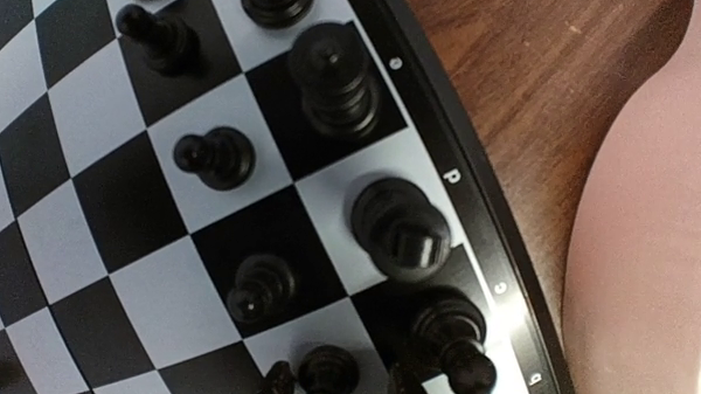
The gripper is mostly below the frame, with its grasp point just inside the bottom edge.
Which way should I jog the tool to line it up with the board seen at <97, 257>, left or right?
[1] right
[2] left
[2] left
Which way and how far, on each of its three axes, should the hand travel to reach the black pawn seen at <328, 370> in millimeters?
Left 3 millimetres, up 7 millimetres, back 2 millimetres
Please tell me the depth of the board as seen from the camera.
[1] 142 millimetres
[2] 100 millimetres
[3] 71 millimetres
[2] 100 millimetres
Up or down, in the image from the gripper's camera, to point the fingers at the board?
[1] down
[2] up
[2] up
